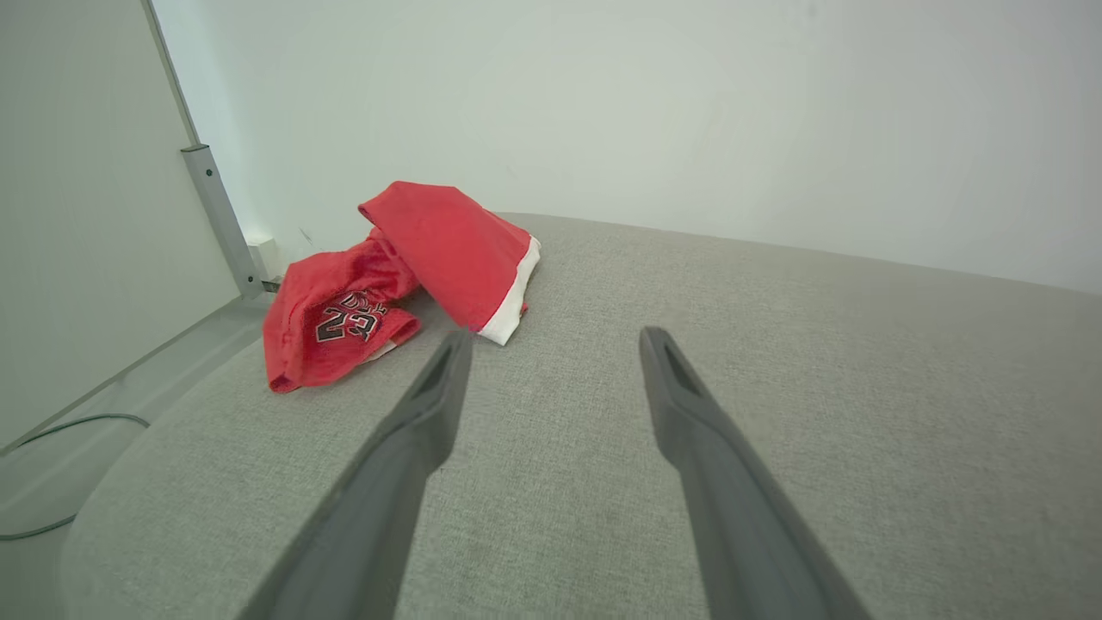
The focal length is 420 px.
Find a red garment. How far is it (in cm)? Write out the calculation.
Pixel: (334, 325)
Edge pixels: (311, 257), (356, 364)
Size in pixels = sqrt((356 - 311)^2 + (364 - 257)^2) = 116 px
Real size ≈ 8.2 cm
Depth = focal length * real size / size in pixels = 420 * 8.2 / 116 = 29.7 cm
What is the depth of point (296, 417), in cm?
25.0
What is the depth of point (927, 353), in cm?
28.2
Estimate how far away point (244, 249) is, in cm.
82.6
